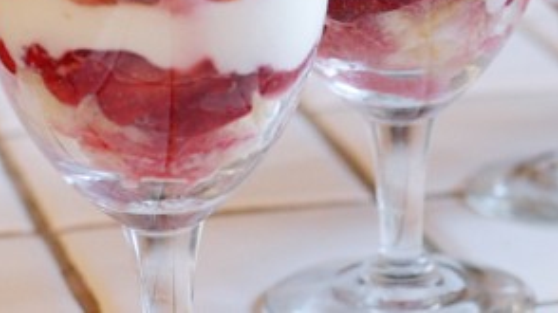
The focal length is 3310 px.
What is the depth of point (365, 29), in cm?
80.5
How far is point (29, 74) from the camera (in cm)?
74.2
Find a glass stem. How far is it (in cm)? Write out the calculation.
Location: (401, 200)
Edge pixels: (399, 285), (401, 120)
Size in the image = √((401 − 399)² + (285 − 120)²) = 165 px
Real size ≈ 4.2 cm
Distance = focal length × real size / size in the image = 3310 × 4.2 / 165 = 84.3 cm
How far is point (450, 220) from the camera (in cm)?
91.2
